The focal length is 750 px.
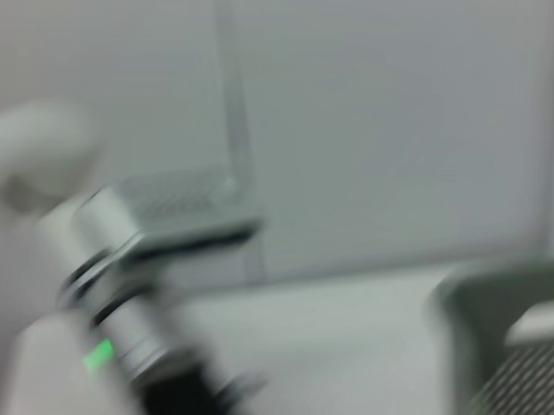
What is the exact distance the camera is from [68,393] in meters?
0.671

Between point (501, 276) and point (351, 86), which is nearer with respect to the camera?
point (501, 276)

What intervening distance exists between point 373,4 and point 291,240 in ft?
0.830

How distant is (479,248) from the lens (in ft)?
2.725

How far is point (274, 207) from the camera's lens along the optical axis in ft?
2.493

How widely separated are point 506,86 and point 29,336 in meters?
0.533

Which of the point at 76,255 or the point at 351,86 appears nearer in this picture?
the point at 76,255

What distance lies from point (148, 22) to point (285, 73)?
0.437ft

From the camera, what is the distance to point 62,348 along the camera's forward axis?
728 mm

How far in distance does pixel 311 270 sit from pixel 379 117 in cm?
18.4

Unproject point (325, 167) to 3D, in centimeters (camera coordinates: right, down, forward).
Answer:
(4.8, -4.0, 74.9)

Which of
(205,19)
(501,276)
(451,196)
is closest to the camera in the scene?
(501,276)

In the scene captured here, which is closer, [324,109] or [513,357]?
[513,357]

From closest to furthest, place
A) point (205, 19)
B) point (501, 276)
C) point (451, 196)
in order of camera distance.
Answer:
point (501, 276), point (205, 19), point (451, 196)

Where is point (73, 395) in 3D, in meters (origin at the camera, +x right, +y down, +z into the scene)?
(-0.179, 0.166, 0.667)

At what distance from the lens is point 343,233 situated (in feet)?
2.594

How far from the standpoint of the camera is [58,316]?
2.540 ft

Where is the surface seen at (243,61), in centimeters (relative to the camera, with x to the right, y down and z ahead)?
(-3.0, -13.3, 67.9)

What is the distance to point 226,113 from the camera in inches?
27.51

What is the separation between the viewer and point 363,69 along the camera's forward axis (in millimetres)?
707

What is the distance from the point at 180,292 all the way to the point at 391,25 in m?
0.341

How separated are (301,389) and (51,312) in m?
0.284

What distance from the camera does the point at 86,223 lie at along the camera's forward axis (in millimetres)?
470
